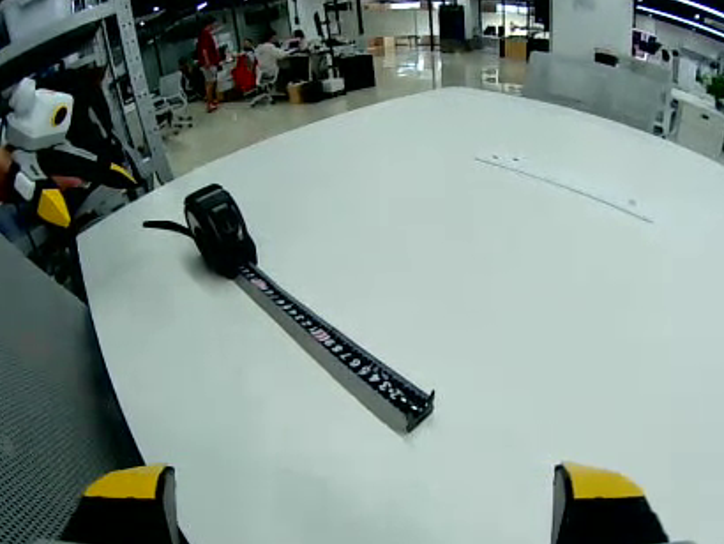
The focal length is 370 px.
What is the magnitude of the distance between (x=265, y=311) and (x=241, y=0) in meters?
6.72

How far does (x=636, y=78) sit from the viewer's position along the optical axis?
0.76 metres

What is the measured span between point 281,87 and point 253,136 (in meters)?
1.52

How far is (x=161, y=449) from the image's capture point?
216mm

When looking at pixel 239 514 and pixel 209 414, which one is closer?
pixel 239 514

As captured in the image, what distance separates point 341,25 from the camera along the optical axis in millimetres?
5287

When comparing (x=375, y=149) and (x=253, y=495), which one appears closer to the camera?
(x=253, y=495)

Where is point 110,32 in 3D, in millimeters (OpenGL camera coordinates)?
(-1026, 1002, -1030)

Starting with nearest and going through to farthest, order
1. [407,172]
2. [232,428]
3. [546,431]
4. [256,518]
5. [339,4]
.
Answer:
1. [256,518]
2. [546,431]
3. [232,428]
4. [407,172]
5. [339,4]

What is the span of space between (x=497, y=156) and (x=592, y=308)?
0.36 m

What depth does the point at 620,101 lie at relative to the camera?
0.82 meters

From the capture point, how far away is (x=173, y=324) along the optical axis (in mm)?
322

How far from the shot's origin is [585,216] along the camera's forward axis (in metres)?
0.40

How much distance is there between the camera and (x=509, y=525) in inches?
6.29

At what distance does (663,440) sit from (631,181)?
1.556 ft

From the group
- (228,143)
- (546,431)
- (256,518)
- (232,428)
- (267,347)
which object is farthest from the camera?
(228,143)

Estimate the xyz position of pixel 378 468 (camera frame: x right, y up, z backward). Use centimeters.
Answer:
(1.0, -11.7, -20.0)

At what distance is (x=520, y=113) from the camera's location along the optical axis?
805mm

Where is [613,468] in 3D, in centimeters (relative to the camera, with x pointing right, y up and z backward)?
(15.9, -12.1, -17.1)

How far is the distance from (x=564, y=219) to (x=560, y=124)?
1.608ft

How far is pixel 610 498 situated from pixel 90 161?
53.0cm

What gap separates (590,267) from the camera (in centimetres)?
32.7
